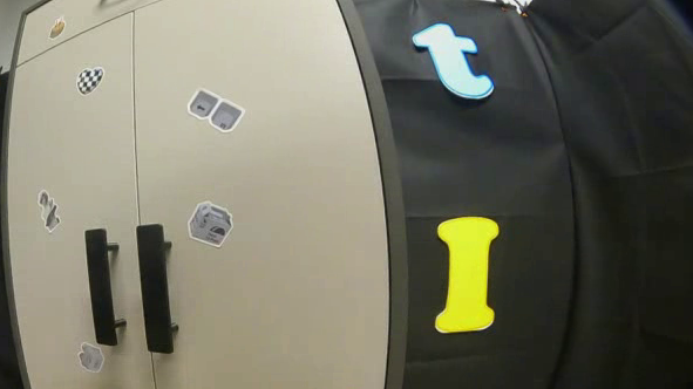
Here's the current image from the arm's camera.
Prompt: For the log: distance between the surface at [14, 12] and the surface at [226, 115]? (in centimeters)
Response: about 196.1 centimeters

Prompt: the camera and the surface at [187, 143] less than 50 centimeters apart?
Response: yes

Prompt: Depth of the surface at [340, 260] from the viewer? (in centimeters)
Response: about 33.5 centimeters

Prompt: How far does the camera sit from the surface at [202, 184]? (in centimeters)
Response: about 35.2 centimeters

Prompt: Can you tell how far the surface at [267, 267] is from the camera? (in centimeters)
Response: about 33.8 centimeters

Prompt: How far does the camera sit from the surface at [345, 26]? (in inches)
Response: about 14.3 inches

